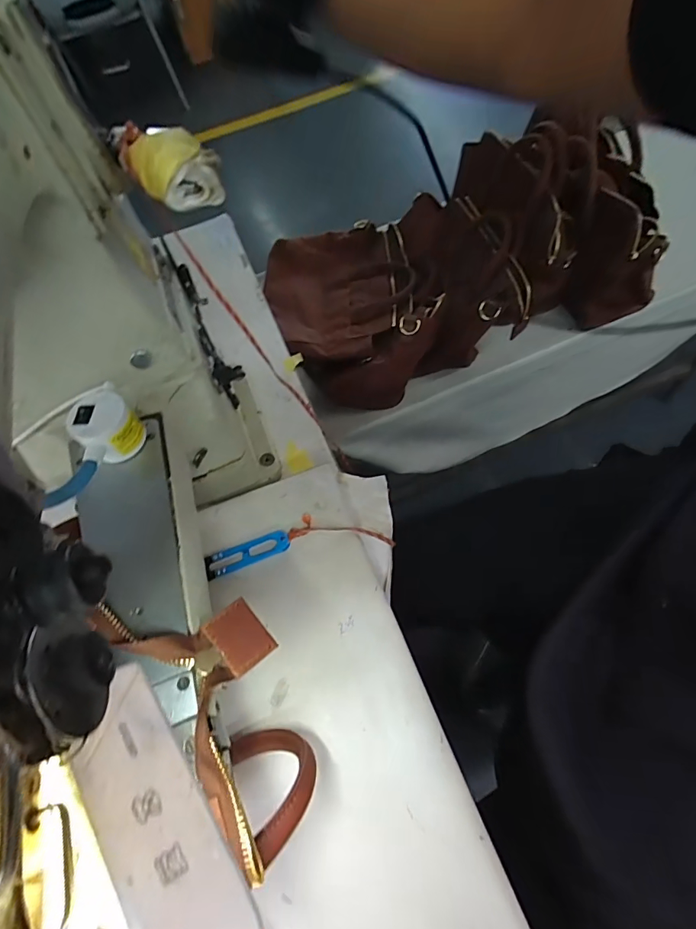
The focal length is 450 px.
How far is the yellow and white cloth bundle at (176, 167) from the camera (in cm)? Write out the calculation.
Opposite edges: (125, 125), (222, 204)
Real size ≈ 6.8 cm
Apparent size = √((222 - 125)² + (204 - 125)²) = 125 px
Depth = focal length × real size / apparent size = 450 × 6.8 / 125 = 24.5 cm
